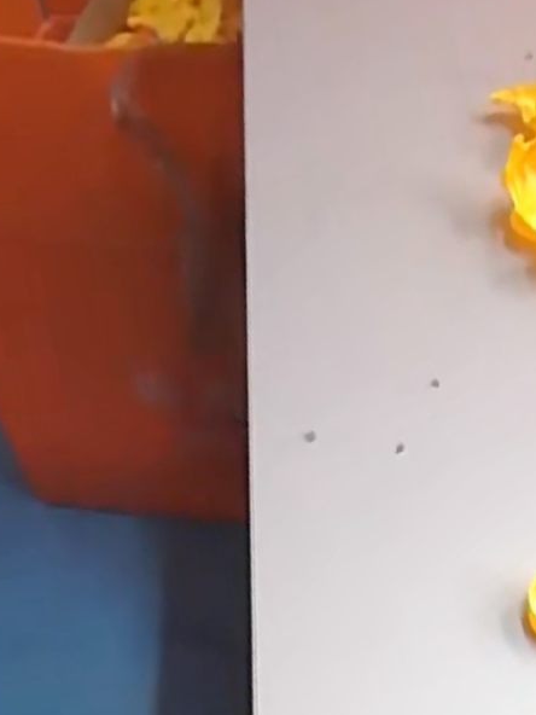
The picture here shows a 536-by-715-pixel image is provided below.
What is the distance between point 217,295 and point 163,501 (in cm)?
37.5

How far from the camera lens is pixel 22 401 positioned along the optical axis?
1.122 m

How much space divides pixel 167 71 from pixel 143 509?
2.039 feet

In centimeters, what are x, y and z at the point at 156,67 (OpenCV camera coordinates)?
(-8.0, -21.2, 72.0)

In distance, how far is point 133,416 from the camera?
107.3cm

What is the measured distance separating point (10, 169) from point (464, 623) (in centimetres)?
68.6

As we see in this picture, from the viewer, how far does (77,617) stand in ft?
3.987

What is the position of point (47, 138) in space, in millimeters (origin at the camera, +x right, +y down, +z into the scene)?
(-180, -181, 822)

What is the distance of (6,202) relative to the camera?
906 millimetres

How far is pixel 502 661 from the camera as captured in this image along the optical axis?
0.950 ft

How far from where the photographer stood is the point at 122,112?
0.771 meters

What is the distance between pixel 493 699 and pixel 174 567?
3.086ft

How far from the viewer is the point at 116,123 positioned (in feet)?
2.571

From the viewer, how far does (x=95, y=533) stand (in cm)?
121.5

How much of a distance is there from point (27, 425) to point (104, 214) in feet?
1.237

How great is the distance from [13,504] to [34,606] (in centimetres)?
13.2

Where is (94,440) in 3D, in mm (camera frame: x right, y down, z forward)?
(-200, 98, 1133)

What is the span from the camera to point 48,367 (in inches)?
41.76
